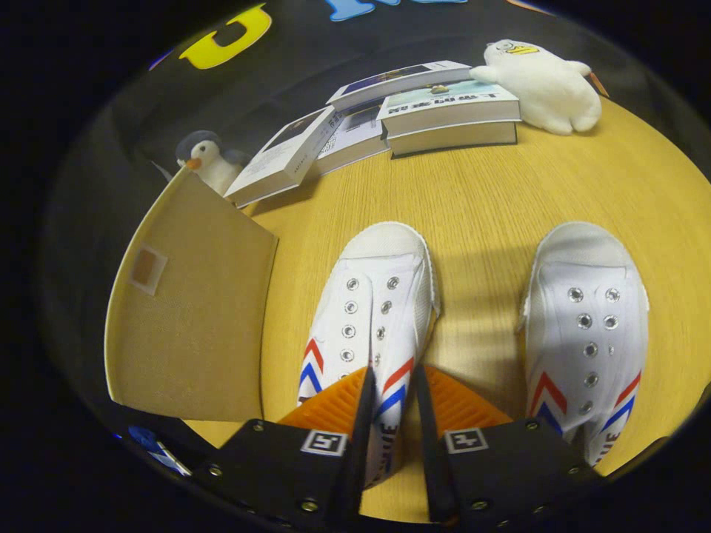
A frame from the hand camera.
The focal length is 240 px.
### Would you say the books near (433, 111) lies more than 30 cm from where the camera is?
Nope.

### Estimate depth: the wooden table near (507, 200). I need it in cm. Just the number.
18.3

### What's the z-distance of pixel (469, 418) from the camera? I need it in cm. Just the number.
7.4

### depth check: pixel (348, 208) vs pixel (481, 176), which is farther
pixel (348, 208)

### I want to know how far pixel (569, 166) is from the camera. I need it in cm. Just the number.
16.1

